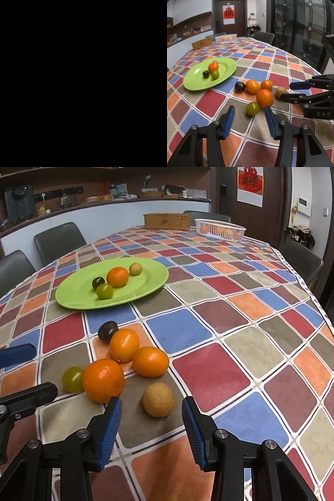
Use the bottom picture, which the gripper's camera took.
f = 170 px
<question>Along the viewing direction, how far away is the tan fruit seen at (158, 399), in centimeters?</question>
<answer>I'd estimate 13.4 centimeters.</answer>
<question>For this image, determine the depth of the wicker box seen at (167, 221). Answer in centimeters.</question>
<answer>The camera is 73.9 centimeters from the wicker box seen at (167, 221).</answer>
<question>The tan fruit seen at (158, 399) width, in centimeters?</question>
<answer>It measures about 2.7 centimeters.</answer>
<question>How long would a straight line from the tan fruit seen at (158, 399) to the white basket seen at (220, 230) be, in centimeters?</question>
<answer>Best guess: 83.0 centimeters.</answer>
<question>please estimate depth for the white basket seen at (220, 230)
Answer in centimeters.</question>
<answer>The camera is 60.8 centimeters from the white basket seen at (220, 230).</answer>
